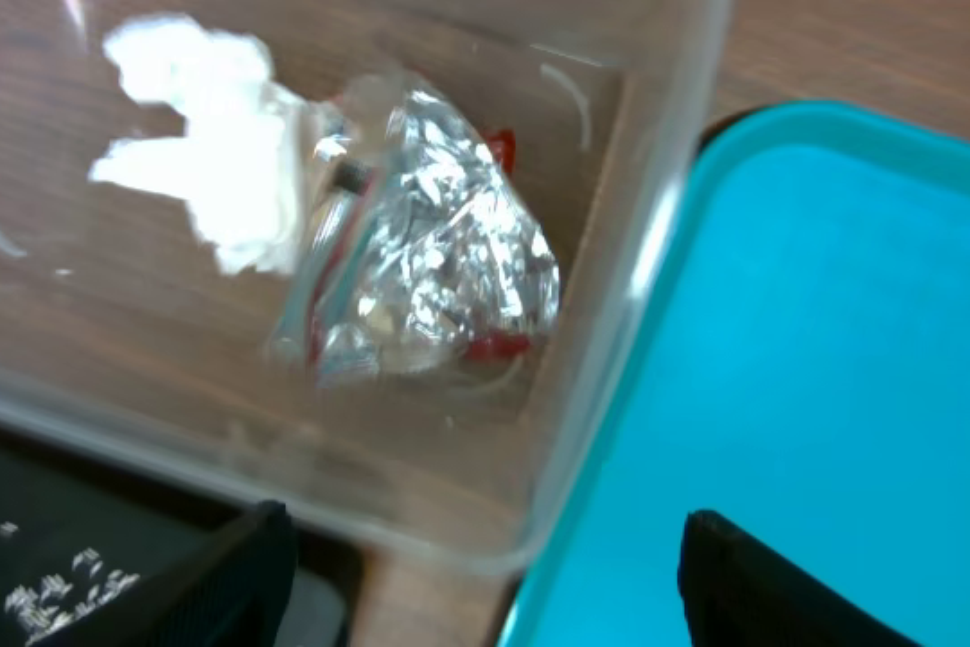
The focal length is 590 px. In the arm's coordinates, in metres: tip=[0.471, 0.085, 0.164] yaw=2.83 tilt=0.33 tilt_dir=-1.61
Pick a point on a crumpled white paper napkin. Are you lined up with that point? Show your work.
Crumpled white paper napkin: at (207, 153)
Where the gripper would land: (521, 353)
Error right in the image ≈ -0.118 m
Error up in the image ≈ 0.080 m
Image right, in the arm's axes = (cos(yaw), sin(yaw)) = (cos(2.83), sin(2.83)) = (-0.952, 0.307)
Image up, in the arm's axes = (-sin(yaw), cos(yaw)) = (-0.307, -0.952)
Move = error right · image right + error up · image up = -0.118 · (-0.952, 0.307) + 0.080 · (-0.307, -0.952) = (0.088, -0.112) m
Goal = tip + move = (0.471, 0.085) + (0.088, -0.112) = (0.559, -0.027) m
Length of the move = √(0.088² + (-0.112)²) = 0.142 m
Lined up (within 0.02 m)? 0.142 ≥ 0.02, so no
